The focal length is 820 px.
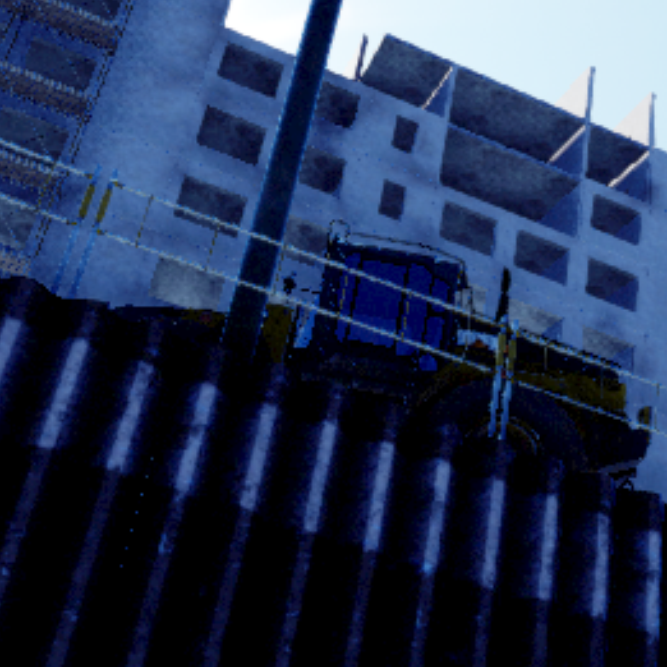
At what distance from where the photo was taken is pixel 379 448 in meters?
6.48

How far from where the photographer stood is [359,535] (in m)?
6.13

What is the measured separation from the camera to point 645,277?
43697 millimetres

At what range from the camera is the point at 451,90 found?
44.3 meters

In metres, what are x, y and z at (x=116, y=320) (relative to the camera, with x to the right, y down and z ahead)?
(-1.70, -0.09, 6.22)

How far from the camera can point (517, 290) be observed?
40.2m

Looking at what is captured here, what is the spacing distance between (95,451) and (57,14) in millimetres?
34735

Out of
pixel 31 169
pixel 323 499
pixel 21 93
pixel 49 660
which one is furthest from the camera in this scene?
pixel 21 93

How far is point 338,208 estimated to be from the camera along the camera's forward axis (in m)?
38.3

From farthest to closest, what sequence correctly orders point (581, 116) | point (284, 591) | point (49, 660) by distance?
1. point (581, 116)
2. point (284, 591)
3. point (49, 660)

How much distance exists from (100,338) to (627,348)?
40.1 metres

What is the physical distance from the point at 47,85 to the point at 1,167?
13.4 feet

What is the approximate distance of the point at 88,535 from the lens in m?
5.33

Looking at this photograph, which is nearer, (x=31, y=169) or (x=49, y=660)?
(x=49, y=660)

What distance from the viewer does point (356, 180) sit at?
39384 millimetres

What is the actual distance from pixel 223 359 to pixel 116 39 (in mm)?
33855

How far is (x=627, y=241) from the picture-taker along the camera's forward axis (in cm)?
4651

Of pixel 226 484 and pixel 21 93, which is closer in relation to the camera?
pixel 226 484

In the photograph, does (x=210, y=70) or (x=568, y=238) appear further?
(x=568, y=238)

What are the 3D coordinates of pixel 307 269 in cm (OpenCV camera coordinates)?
(-129, -264, 3627)

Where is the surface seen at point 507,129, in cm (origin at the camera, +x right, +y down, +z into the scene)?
(930, -1102, 4822)

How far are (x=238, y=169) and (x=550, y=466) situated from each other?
1253 inches

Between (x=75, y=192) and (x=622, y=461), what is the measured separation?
92.7 ft
